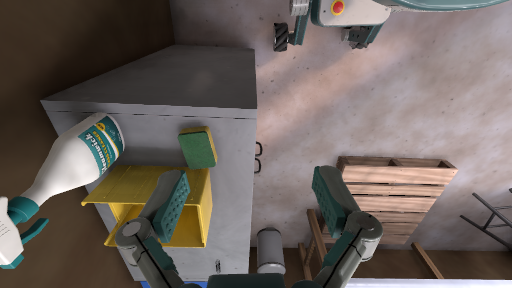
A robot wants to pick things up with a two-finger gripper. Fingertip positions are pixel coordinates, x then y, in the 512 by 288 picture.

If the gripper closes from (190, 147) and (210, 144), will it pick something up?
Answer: No

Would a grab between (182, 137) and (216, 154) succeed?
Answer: No

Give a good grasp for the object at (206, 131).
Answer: [[177, 130], [215, 133]]

